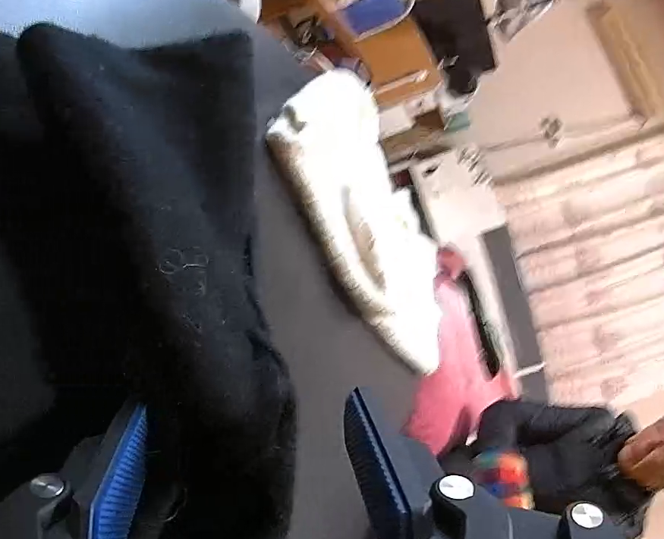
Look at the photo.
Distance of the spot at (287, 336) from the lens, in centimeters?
33.9 cm

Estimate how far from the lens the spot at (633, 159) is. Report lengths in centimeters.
256.0 cm

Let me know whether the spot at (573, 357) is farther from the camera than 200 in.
no

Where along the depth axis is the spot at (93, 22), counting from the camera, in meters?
0.223 m

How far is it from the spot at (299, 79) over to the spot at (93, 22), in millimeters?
396 mm

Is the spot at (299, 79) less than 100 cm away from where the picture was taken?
yes

